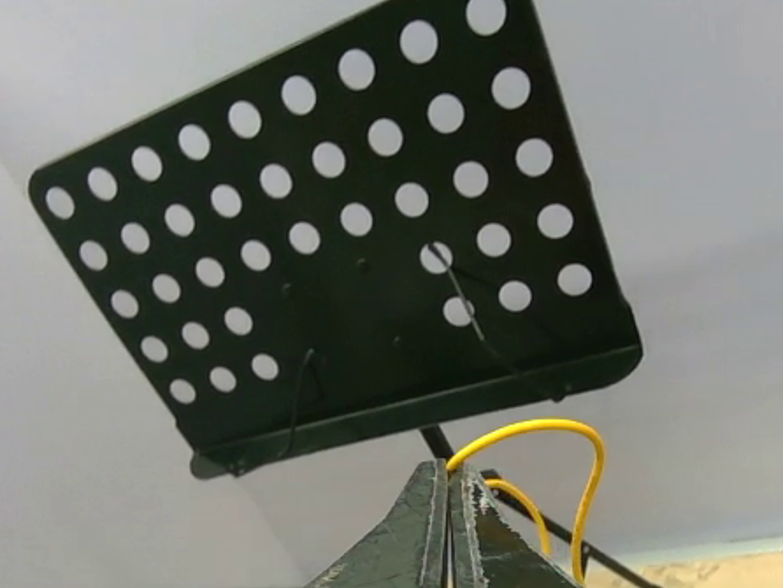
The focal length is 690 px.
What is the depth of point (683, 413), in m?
0.780
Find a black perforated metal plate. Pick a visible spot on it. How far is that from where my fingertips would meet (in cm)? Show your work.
Where the fingertips would meet: at (449, 478), depth: about 14.9 cm
Black perforated metal plate: at (250, 227), depth: about 49.2 cm
Ahead = object depth - fingertip depth = 49.2 - 14.9 = 34.3 cm
Right of the fingertips: about -14.6 cm
Down from the fingertips: about -13.8 cm
Distance = sqrt(ahead^2 + right^2 + down^2) = sqrt(34.3^2 + (-14.6)^2 + (-13.8)^2) = 39.8 cm
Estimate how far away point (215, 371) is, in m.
0.567
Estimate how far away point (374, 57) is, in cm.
41.4
